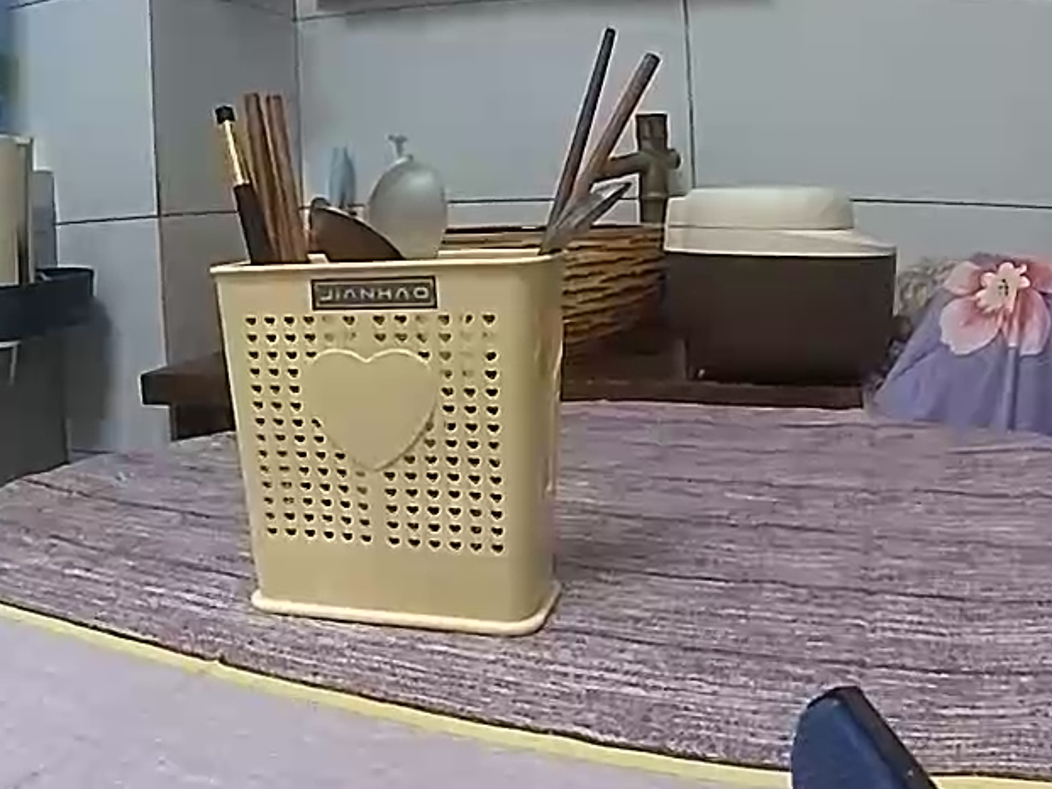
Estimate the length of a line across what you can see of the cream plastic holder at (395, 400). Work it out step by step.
Actual size ≈ 13.6 cm
Edges: (238, 449), (557, 441)
Size in pixels = √((557 - 238)² + (449 - 441)²) = 319 px
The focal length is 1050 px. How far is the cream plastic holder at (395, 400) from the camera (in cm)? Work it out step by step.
Depth = focal length × actual size / size in pixels = 1050 × 13.6 / 319 = 44.8 cm
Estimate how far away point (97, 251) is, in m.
1.26
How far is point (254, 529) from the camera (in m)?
0.46
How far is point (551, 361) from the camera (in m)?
0.42
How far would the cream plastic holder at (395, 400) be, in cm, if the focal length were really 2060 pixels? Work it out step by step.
Depth = focal length × actual size / size in pixels = 2060 × 13.6 / 319 = 87.8 cm
